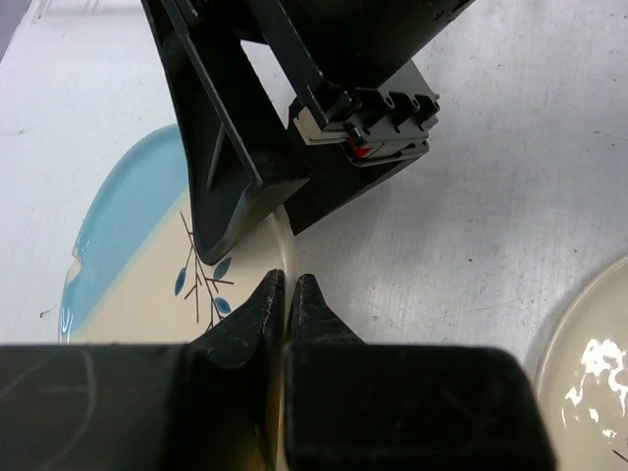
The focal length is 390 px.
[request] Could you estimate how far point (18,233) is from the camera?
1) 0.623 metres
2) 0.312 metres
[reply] 2
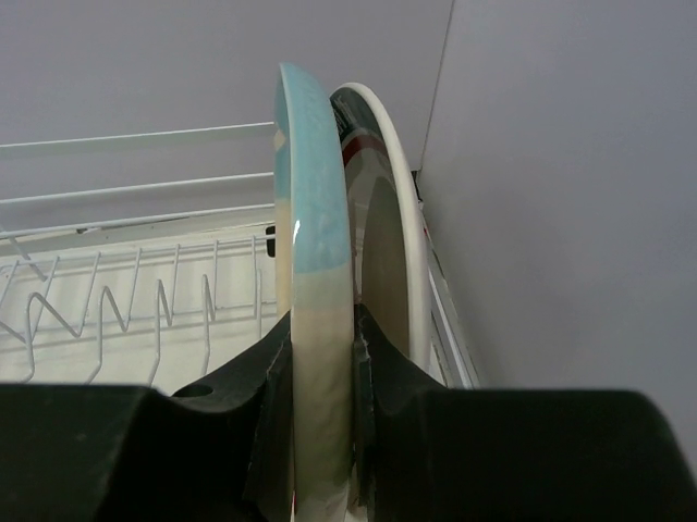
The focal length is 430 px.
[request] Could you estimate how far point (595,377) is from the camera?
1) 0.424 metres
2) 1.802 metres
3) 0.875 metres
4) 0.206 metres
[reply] 4
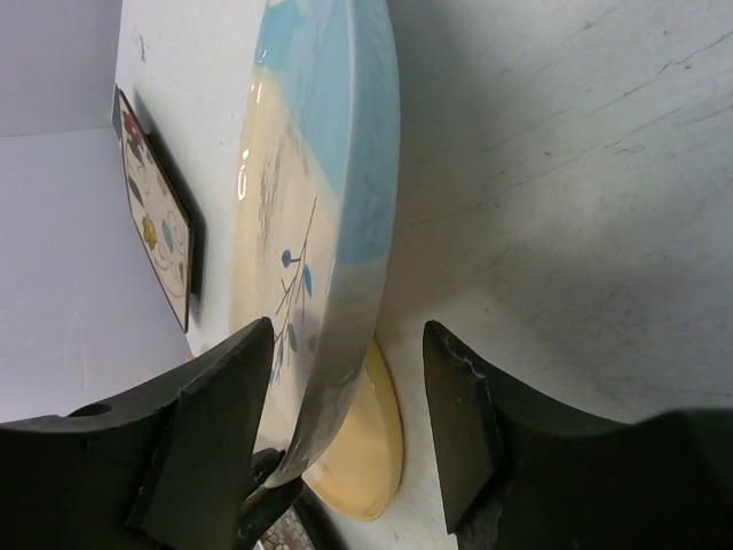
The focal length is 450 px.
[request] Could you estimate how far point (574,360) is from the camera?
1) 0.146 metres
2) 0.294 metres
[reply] 1
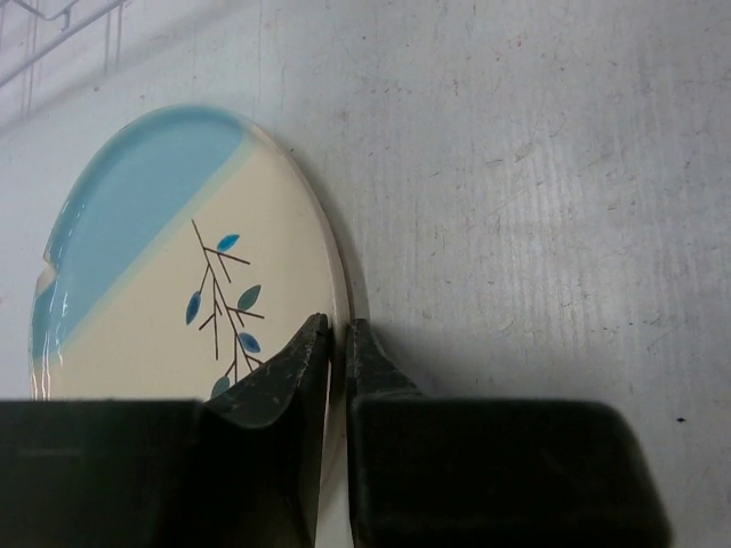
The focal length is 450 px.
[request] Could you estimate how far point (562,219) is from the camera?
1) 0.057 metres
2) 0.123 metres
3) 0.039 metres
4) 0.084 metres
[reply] 2
